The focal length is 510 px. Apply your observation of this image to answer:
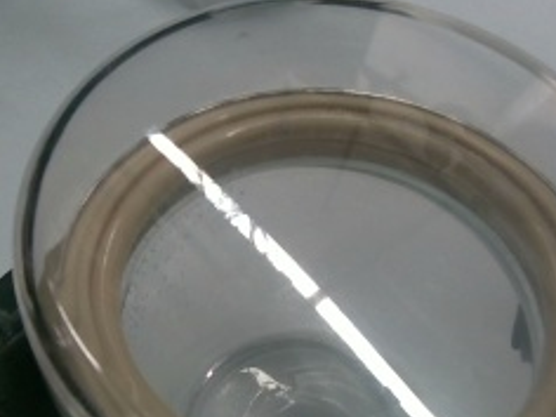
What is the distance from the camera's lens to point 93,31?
0.306 meters

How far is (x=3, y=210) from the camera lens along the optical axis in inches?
8.13

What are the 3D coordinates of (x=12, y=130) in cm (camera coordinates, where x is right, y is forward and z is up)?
(-12.6, 24.2, 3.7)

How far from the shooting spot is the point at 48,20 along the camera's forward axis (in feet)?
1.035

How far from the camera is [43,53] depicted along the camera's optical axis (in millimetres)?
289

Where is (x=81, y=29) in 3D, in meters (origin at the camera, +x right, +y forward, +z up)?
(-0.117, 0.307, 0.106)

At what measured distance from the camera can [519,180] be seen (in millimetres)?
105

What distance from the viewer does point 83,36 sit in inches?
11.86

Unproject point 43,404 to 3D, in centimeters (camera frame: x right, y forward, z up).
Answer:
(-3.4, 7.3, -2.9)

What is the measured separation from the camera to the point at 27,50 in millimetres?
291

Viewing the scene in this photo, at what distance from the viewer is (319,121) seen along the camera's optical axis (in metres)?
0.124

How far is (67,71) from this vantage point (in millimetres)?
277
